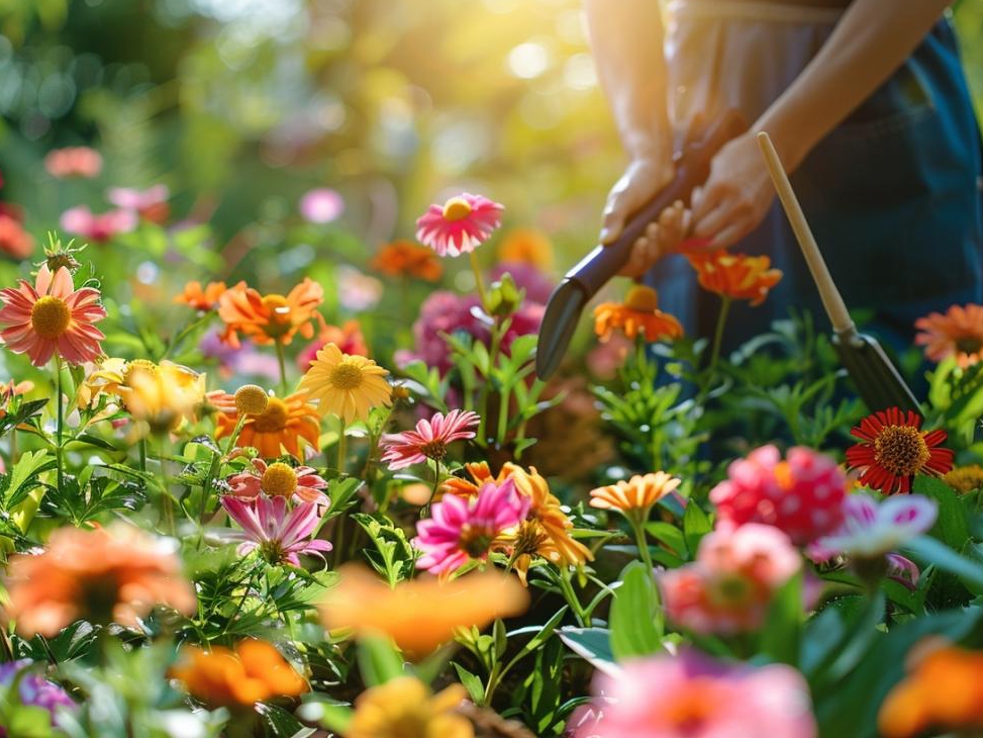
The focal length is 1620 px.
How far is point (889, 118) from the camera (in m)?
1.65
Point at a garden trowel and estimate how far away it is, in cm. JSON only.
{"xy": [844, 331], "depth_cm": 134.4}
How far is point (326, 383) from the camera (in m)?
1.25
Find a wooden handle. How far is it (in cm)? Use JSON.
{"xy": [804, 239], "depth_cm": 123.8}
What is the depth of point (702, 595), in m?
0.88
